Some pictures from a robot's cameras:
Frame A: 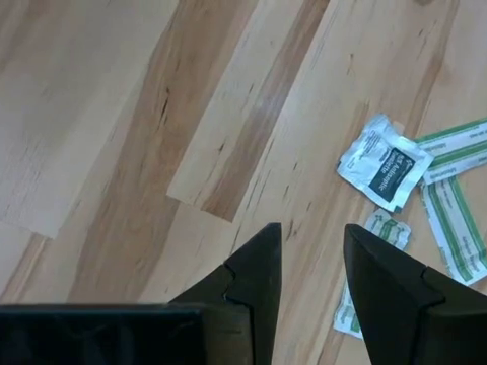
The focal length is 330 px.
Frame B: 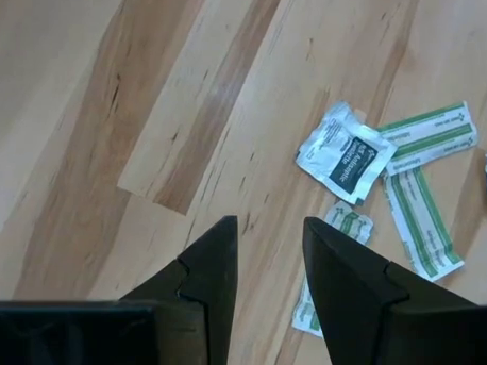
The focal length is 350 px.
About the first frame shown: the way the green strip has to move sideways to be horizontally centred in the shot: left.
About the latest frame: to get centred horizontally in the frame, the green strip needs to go left.
